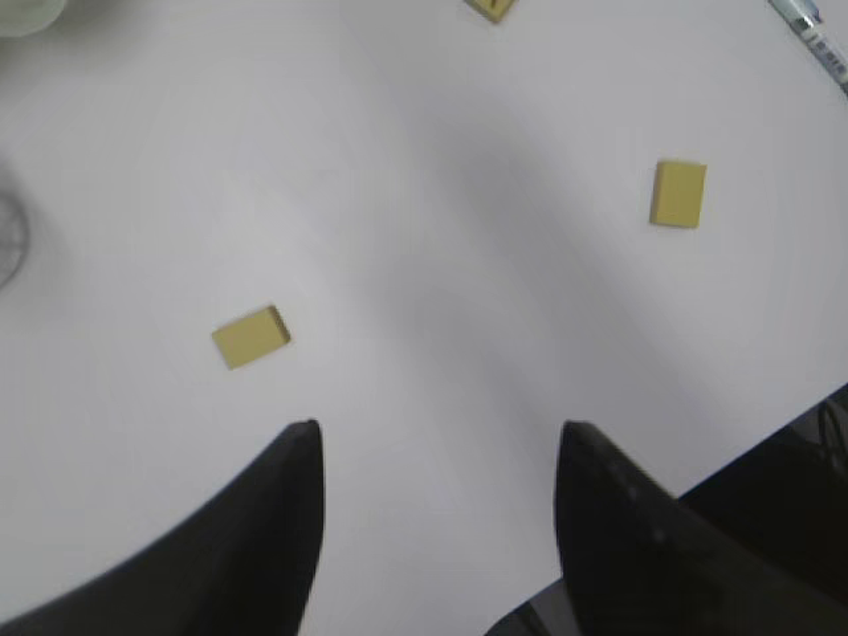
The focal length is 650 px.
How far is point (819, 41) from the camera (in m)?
0.326
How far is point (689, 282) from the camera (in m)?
0.338
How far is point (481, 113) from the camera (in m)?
0.329
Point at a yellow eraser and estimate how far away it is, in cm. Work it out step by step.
Position in the image: (248, 338)
Opposite edges: (221, 352), (283, 321)
Size in the image = √((283 - 221)² + (352 - 321)²) = 69 px
True size ≈ 3.4 cm
Depth = focal length × true size / size in the image = 650 × 3.4 / 69 = 32.0 cm
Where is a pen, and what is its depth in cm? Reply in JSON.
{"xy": [826, 47], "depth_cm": 32.6}
